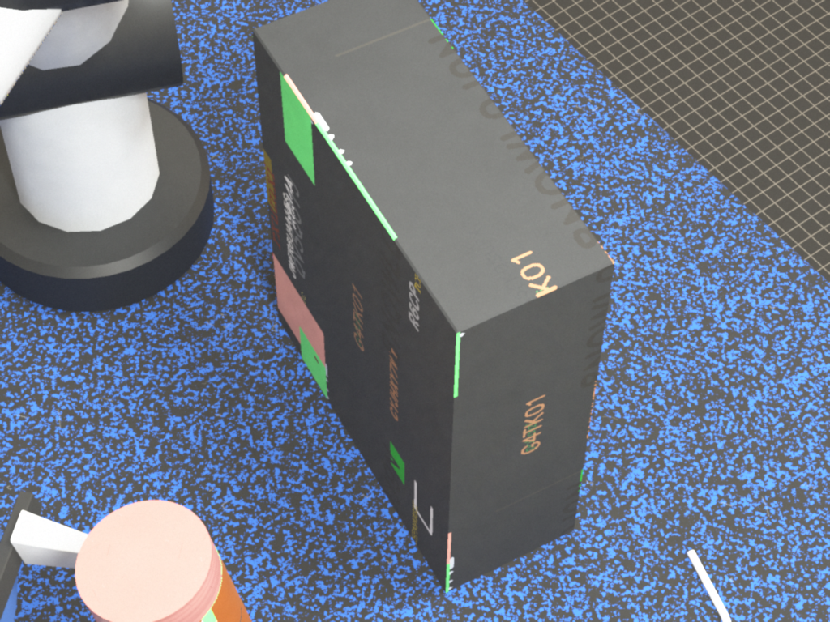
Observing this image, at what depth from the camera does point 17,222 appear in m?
0.915

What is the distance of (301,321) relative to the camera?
884 mm

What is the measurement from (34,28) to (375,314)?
182 millimetres

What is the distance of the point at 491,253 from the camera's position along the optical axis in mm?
695

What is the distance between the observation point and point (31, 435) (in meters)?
0.887

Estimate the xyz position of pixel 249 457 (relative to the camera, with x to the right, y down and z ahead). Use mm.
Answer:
(-77, 68, 881)

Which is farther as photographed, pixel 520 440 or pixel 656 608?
pixel 656 608

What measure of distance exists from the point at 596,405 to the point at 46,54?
30.5 centimetres

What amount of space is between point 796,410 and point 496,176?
0.254 m

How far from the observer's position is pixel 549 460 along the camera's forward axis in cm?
79.2

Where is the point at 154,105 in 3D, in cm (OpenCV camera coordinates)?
(-13.1, -10.3, 95.9)

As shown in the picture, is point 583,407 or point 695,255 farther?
point 695,255

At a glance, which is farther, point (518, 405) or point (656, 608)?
point (656, 608)

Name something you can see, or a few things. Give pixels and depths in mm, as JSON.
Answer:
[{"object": "box", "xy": [430, 279], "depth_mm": 688}]

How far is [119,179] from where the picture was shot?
89.1cm

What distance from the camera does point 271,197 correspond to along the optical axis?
0.840 meters

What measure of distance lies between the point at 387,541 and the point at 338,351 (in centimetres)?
8.9

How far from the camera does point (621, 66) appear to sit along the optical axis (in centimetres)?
227.9
